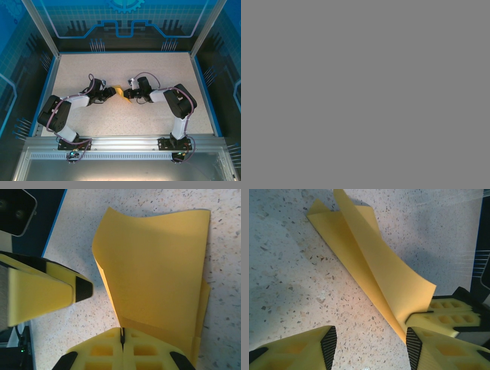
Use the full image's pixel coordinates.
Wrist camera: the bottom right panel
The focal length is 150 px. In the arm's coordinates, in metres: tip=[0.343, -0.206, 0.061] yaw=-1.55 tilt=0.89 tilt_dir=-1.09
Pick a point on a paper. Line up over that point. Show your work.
Paper: at (373, 264)
Where the gripper would land: (328, 313)
Error right in the picture ≈ 0.016 m
Error up in the picture ≈ 0.044 m
Picture right, in the arm's axes = (cos(yaw), sin(yaw)) = (cos(-1.55), sin(-1.55)) = (0.021, -1.000)
Picture up, in the arm's axes = (-sin(yaw), cos(yaw)) = (1.000, 0.021)
Move = error right × picture right + error up × picture up = 0.016 × (0.021, -1.000) + 0.044 × (1.000, 0.021) = (0.044, -0.015) m
Target = tip + move = (0.343, -0.206) + (0.044, -0.015) = (0.387, -0.221) m
Distance to move = √(0.044² + (-0.015)²) = 0.046 m
Lined up to begin with (within 0.02 m)? 0.046 ≥ 0.02, so no
